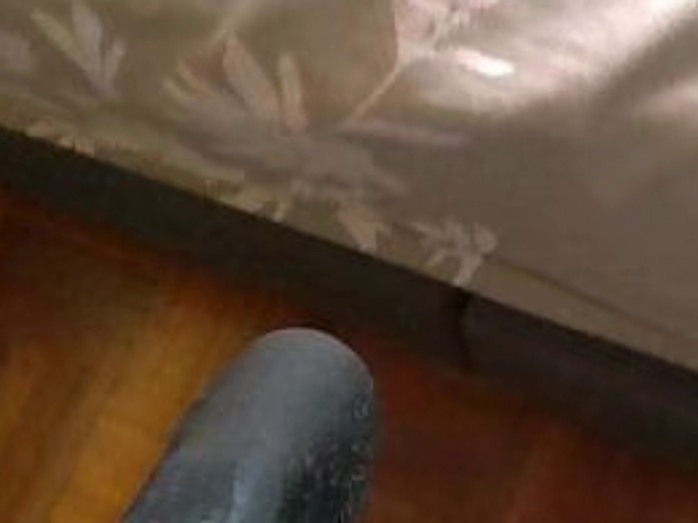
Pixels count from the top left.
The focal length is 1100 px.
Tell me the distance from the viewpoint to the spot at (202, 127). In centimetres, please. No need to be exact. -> The camera sees the spot at (202, 127) at a depth of 42 cm.
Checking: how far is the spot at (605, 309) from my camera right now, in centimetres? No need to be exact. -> The camera is separated from the spot at (605, 309) by 43 cm.
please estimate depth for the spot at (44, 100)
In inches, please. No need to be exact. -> Relative to the camera, the spot at (44, 100) sits at a depth of 19 in.
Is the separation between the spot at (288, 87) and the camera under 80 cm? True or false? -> True
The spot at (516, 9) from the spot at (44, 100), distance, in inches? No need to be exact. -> The spot at (516, 9) and the spot at (44, 100) are 9 in apart.
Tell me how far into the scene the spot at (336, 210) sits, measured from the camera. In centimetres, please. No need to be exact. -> The estimated depth of the spot at (336, 210) from the camera is 47 cm.
